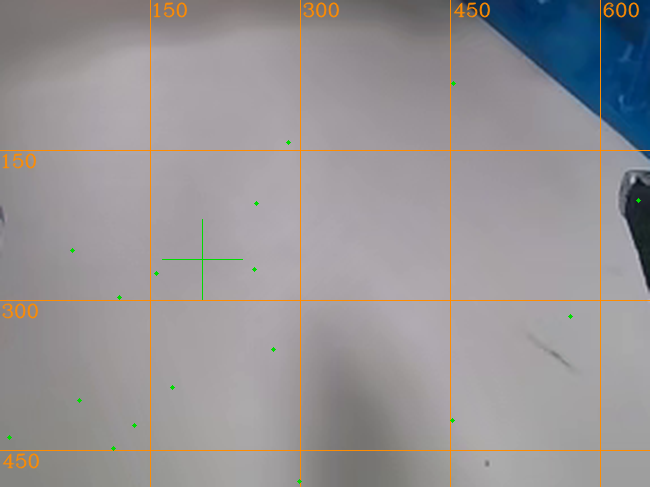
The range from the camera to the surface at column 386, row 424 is 191 mm.
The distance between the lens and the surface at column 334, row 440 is 188 mm.
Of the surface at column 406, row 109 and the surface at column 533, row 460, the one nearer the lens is the surface at column 533, row 460.
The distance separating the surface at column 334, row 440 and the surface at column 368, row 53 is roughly 138 mm.
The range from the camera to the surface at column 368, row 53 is 281 mm.
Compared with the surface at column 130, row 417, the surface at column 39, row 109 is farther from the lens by 64 mm.
